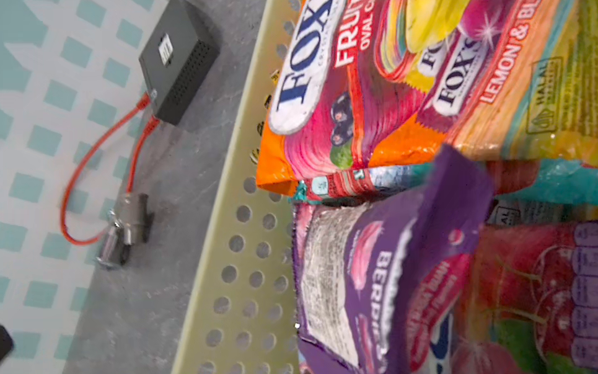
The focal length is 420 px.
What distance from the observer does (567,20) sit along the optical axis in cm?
11.2

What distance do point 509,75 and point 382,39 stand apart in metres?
0.063

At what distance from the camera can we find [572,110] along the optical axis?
104mm

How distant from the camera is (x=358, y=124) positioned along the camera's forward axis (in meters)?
0.162

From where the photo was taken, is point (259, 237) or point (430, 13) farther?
point (259, 237)

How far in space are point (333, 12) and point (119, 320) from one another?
42.1cm

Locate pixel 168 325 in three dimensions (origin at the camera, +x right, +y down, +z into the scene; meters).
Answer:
(-0.116, 0.120, 0.414)

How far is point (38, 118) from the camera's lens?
2.076 feet

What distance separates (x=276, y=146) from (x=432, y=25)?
0.279ft

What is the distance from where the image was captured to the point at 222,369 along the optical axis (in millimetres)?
219

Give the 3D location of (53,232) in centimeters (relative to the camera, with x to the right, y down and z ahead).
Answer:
(-31.4, 6.0, 63.6)

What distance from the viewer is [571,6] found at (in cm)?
11.2

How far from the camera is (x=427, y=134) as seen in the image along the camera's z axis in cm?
13.7

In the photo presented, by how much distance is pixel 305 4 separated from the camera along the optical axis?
227 mm

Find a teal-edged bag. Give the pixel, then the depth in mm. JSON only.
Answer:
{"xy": [551, 184], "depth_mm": 114}

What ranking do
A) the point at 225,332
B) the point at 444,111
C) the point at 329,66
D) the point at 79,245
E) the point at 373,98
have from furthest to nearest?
the point at 79,245, the point at 225,332, the point at 329,66, the point at 373,98, the point at 444,111

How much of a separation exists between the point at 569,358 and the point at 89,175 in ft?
2.188

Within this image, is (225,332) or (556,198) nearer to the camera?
(556,198)
